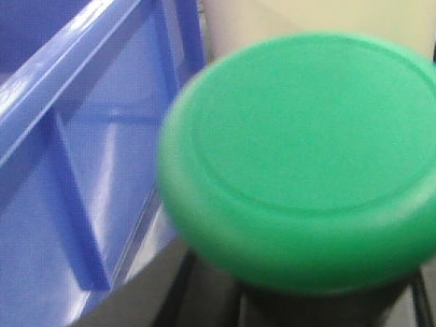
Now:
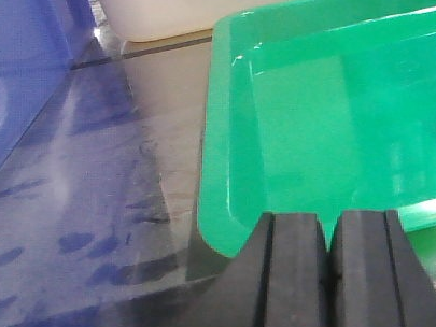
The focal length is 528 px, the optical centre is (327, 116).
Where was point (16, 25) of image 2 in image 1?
[145, 114]
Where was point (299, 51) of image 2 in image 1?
hidden
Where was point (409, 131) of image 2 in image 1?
out of view
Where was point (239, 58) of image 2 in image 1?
hidden
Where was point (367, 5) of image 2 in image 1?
out of view
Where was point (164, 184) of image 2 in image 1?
out of view
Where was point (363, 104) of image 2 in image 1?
out of view
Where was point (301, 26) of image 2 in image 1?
hidden
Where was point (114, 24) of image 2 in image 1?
hidden
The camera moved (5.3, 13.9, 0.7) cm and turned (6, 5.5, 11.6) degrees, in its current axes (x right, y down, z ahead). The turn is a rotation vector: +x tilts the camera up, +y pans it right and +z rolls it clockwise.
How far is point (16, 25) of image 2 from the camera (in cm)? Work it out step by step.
In image 1: (145, 114)
Lens distortion: small
Without the rotation = (145, 114) rotated by (-6, -5.5, -11.6) degrees = (94, 214)
Shift in y = 214 - 25 = 189 px
Pixels from centre = 214 - 116 = 98 px
Depth = (focal length * move down - pixels from centre * move ahead) / shift = (528 * 13.9 - 98 * 0.7) / 189 = (7339.2 - 68.6) / 189 = 7270.6 / 189 = 38.5 cm
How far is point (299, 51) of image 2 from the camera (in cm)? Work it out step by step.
In image 1: hidden, so can't triangulate
Depth by eye: about 42.9 cm
